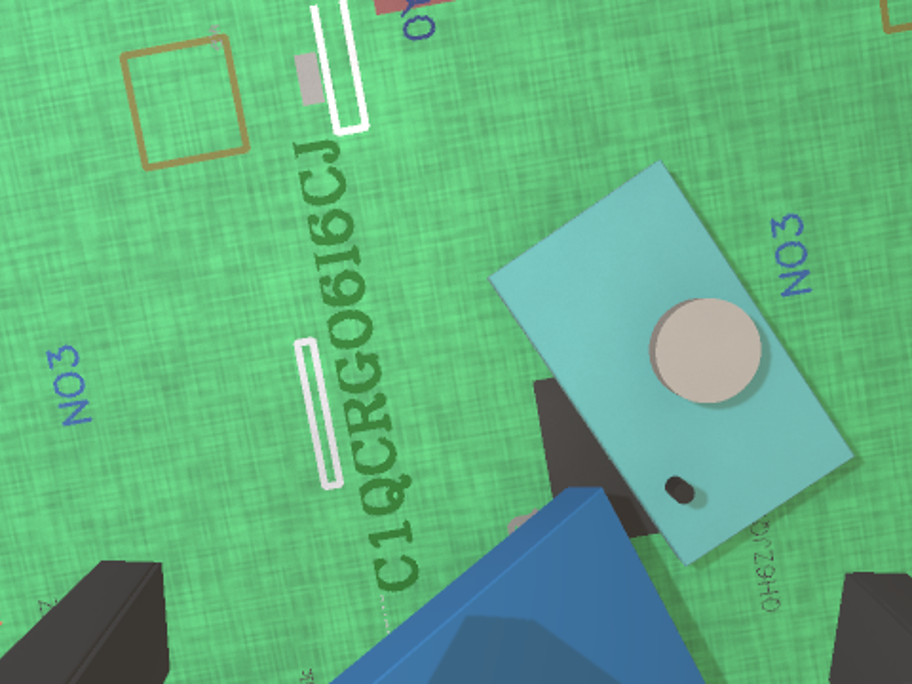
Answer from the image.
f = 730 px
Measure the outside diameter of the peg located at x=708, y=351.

around 2.8 cm

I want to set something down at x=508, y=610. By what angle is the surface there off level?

around 32 deg

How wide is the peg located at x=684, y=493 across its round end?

around 0.6 cm

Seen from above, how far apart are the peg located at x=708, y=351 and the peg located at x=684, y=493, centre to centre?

around 3.9 cm

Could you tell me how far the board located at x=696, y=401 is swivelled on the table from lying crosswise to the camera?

around 56 deg

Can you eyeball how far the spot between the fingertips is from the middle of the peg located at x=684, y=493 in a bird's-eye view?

around 5.8 cm

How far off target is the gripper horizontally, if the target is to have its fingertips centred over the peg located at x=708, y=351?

around 7.0 cm

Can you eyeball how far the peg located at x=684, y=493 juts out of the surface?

around 0.7 cm

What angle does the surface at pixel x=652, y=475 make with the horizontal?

around 0 deg

